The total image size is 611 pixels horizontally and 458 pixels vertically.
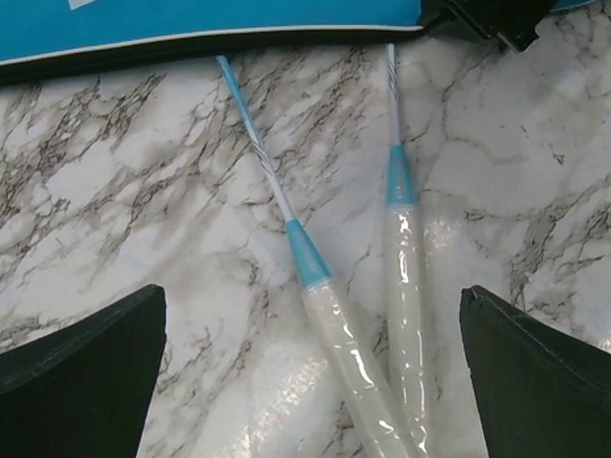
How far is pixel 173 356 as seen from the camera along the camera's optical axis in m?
0.35

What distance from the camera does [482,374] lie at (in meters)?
0.13

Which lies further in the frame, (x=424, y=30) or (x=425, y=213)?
(x=424, y=30)

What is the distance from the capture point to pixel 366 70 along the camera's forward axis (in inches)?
14.97

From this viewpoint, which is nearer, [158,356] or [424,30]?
[158,356]

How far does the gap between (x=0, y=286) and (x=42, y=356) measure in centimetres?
34.6

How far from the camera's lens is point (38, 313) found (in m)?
0.38

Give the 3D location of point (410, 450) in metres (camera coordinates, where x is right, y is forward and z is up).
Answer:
(0.054, 0.263, -0.115)

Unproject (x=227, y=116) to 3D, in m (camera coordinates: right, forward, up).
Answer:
(-0.059, 0.393, 0.085)

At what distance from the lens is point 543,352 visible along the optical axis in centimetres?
9.1

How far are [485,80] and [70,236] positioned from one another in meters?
0.32

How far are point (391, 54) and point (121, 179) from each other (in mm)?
222

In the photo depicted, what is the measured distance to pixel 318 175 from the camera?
365 mm

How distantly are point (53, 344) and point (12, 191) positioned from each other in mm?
364

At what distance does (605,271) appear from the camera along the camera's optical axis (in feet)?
1.01

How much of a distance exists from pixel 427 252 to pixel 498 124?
103 mm

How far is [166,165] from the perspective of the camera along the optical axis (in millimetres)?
392

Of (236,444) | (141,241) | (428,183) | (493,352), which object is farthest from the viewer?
(141,241)

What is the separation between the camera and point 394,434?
264 millimetres

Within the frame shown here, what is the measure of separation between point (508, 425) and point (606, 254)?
0.25 m

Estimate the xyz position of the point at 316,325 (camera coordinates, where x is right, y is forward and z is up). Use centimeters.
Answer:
(0.7, 29.4, -5.5)

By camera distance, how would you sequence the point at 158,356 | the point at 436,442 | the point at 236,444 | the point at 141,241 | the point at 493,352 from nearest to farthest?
the point at 493,352 < the point at 158,356 < the point at 436,442 < the point at 236,444 < the point at 141,241

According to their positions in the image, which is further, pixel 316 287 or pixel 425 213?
pixel 425 213
